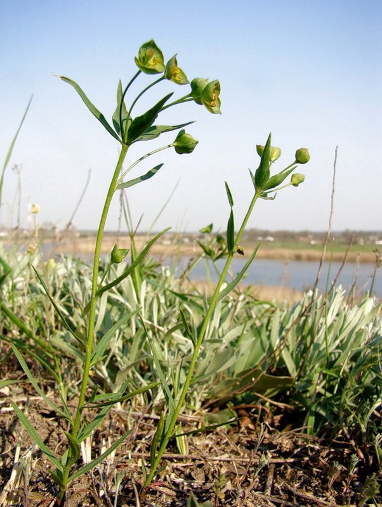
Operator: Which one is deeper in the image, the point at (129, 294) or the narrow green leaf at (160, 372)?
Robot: point at (129, 294)
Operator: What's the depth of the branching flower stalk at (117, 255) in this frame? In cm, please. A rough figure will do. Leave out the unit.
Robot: 35
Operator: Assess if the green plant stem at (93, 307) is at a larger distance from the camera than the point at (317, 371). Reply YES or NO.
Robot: NO
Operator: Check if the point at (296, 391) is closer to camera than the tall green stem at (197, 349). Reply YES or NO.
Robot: NO
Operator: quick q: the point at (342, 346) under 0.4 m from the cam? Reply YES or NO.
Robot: NO
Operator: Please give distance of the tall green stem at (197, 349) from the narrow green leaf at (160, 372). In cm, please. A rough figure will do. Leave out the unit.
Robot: 3
